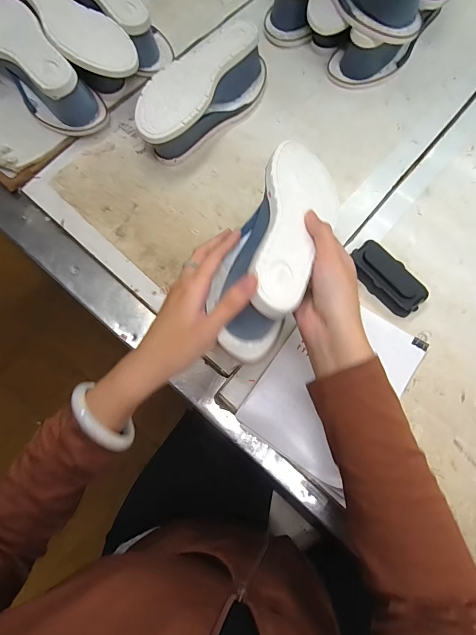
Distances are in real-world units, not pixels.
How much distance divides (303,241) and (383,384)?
0.15 m

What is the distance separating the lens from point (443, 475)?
1.338 ft

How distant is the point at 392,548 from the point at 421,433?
0.17 meters

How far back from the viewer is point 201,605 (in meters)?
0.23

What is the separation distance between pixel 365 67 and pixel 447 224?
285 mm

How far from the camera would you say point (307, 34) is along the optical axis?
1.993 ft

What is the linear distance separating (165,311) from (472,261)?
432mm

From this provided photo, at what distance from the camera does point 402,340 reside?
1.475 ft

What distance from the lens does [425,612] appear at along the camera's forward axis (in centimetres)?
26.4

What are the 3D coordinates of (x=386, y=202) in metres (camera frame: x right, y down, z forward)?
(0.217, -0.169, 0.519)

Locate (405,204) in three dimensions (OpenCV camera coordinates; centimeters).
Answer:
(24.4, -16.5, 51.6)

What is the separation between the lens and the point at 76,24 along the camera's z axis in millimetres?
544

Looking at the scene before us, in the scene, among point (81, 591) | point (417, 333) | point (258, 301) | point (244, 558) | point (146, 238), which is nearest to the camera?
point (81, 591)

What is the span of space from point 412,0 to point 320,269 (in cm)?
45.5

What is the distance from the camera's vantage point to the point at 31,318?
1355mm

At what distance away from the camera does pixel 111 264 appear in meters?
0.50

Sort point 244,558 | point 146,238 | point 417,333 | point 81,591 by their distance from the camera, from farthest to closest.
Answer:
point 146,238 → point 417,333 → point 244,558 → point 81,591

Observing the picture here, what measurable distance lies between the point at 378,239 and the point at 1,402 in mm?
1372

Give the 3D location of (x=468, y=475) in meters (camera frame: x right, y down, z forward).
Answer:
(0.265, 0.181, 0.406)

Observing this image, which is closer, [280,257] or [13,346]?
[280,257]

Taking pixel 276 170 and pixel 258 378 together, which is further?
pixel 258 378

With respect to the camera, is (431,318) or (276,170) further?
(431,318)

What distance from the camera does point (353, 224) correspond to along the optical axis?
50.8 centimetres
